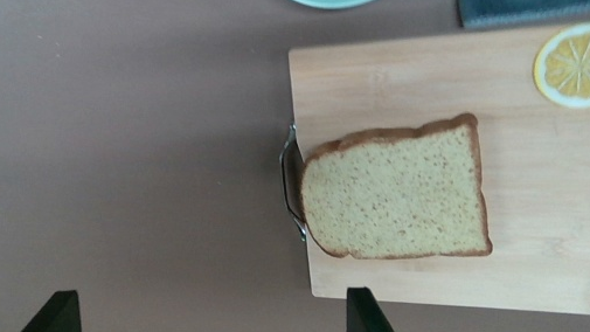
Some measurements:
What about the cutting board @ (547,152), within 0.62 metres of the jaw tips? Yes or no?
Answer: Yes.
Camera-to-slice @ (388,193) range? Answer in a sentence.
Answer: The slice @ (388,193) is at a depth of 0.362 metres.
lateral offset of the slice @ (388,193) from the gripper fingers? Answer in a sentence.
Answer: Compared with the fingertips, the slice @ (388,193) sits off to the side by 0.128 metres to the right.
